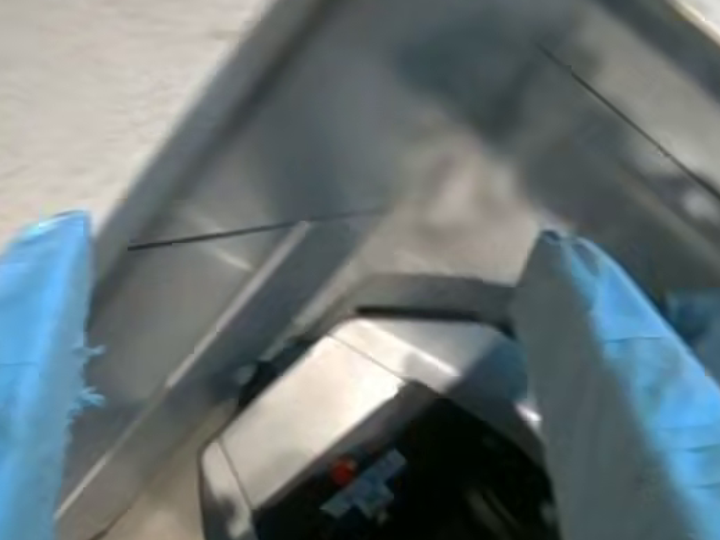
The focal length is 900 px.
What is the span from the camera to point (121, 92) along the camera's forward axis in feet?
1.016

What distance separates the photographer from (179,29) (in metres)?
0.303

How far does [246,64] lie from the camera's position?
0.317 meters

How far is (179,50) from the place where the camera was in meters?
0.304
